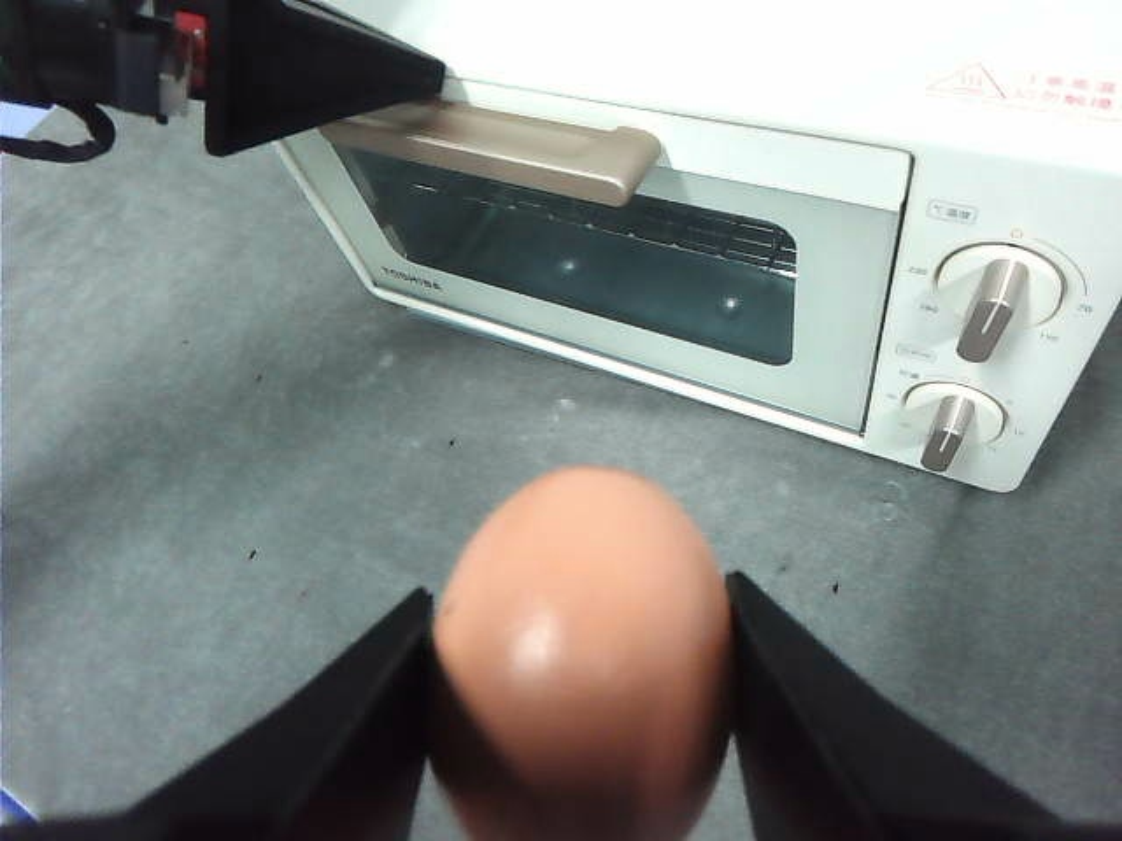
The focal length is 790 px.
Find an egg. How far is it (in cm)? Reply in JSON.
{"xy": [582, 629], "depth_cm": 9.5}
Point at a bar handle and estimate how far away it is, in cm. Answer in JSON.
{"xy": [563, 158], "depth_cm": 26.2}
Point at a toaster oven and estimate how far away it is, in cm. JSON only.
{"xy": [835, 228], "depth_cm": 26.3}
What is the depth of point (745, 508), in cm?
38.9
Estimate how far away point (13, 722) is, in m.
0.408
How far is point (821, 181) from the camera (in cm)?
24.7
